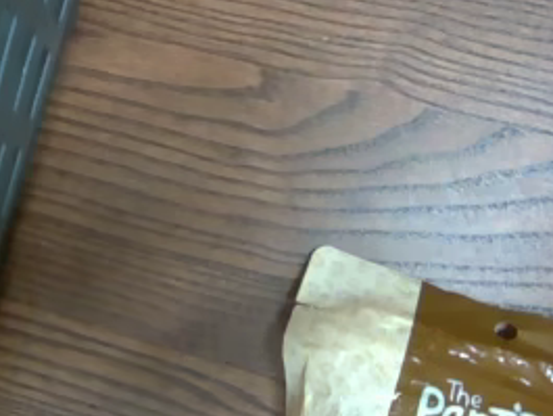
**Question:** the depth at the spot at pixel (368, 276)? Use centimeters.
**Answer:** The depth is 27.6 cm.

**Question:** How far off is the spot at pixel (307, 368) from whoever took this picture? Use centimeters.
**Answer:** About 25.9 cm.

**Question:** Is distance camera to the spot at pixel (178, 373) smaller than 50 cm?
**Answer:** Yes.

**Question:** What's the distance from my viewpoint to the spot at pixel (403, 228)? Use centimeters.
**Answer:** About 28.0 cm from the camera.

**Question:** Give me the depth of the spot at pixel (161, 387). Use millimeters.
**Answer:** Around 278 mm.

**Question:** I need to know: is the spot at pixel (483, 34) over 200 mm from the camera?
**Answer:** Yes.

